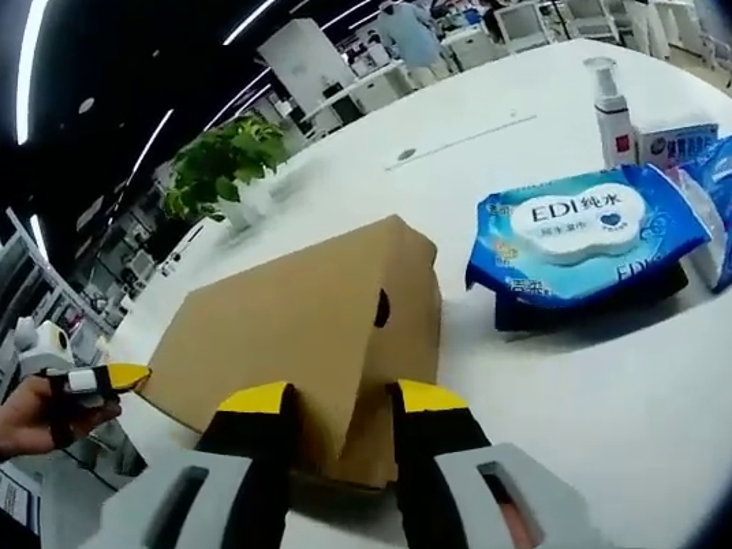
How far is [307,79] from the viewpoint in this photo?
451.3 cm

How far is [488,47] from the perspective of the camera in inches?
74.59

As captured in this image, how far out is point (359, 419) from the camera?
0.099 m

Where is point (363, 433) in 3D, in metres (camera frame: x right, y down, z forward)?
(0.000, 0.061, 0.099)

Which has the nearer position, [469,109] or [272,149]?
[469,109]

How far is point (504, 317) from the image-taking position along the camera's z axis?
180mm

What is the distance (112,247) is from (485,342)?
680.5cm

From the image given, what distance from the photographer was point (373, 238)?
0.165 metres

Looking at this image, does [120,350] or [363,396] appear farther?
[120,350]

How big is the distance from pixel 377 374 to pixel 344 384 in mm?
15

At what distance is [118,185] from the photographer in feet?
13.548

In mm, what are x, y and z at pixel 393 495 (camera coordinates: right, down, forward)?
(21, 138, 141)

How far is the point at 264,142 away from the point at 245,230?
0.822 ft

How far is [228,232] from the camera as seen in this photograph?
0.843 metres

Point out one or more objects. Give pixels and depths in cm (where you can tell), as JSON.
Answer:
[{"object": "pump bottle", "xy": [611, 107]}, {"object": "blue wipes pack", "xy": [586, 230], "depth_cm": 14.2}, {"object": "box", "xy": [305, 331], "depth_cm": 14.1}, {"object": "small carton", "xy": [675, 148]}]

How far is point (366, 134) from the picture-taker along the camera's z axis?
73.7 centimetres

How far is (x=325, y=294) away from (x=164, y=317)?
74.7cm
